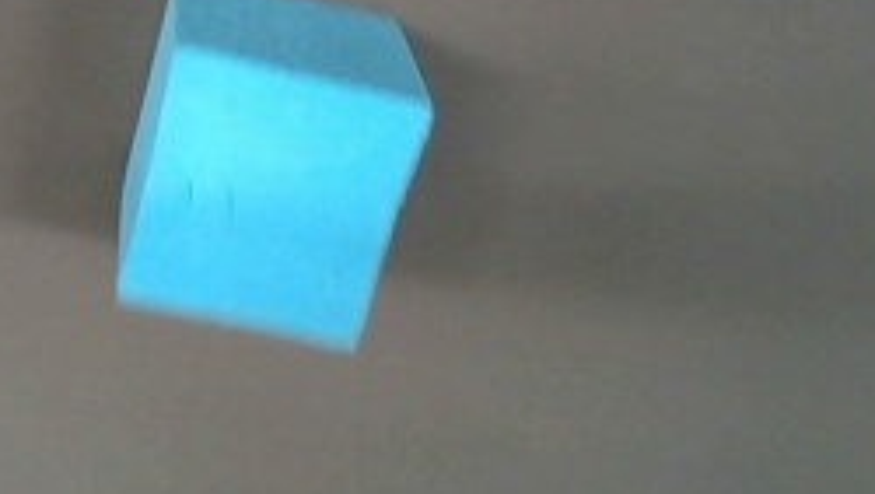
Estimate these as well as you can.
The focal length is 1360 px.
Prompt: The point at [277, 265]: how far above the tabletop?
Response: It's 5.9 cm up.

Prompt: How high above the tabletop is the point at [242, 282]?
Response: It's 5.9 cm up.

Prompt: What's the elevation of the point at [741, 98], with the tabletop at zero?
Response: It's 0.0 cm up.

